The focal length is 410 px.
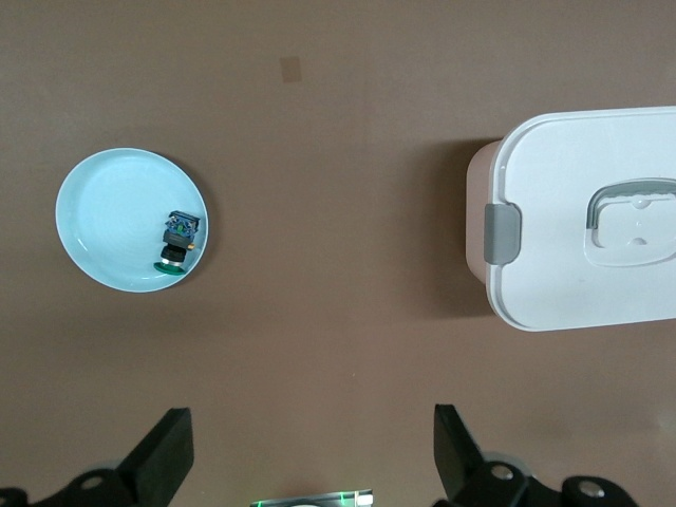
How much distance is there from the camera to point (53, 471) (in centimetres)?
60.6

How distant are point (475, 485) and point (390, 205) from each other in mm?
483

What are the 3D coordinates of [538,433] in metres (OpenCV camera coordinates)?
(0.330, 0.294, 0.682)

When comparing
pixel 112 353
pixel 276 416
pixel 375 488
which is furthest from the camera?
pixel 375 488

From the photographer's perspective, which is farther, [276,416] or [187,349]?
[276,416]

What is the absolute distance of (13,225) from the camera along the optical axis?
519 mm

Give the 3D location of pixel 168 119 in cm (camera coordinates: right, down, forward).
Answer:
(-21.6, -17.3, 50.8)

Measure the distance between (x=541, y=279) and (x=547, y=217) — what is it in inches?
2.67

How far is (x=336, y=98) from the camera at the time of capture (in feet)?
1.715

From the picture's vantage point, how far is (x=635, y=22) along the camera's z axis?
540mm

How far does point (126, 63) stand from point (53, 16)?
0.088 metres

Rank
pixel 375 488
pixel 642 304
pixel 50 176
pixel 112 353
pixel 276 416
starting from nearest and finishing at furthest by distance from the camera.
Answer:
pixel 642 304
pixel 50 176
pixel 112 353
pixel 276 416
pixel 375 488

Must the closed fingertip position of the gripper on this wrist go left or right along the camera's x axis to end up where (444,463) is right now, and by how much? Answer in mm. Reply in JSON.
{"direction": "right", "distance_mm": 44}

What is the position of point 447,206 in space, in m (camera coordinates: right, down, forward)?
(0.148, -0.072, 0.572)

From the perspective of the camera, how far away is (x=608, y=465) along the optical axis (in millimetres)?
715

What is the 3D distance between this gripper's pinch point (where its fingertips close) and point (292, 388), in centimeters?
47.3

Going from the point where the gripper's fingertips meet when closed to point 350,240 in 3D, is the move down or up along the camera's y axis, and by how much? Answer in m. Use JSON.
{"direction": "up", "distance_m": 0.087}

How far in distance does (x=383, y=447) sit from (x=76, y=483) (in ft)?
2.038

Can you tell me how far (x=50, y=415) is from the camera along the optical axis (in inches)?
23.02

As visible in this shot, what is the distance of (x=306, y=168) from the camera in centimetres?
54.0

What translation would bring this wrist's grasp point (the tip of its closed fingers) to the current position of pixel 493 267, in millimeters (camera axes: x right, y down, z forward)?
(174, -52, 275)

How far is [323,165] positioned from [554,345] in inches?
18.00

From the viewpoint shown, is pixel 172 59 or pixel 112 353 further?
pixel 112 353

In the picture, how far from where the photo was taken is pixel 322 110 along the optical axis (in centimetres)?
52.5

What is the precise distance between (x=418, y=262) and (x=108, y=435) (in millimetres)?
524

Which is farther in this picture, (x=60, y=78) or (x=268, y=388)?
(x=268, y=388)

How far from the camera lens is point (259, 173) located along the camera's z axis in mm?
536
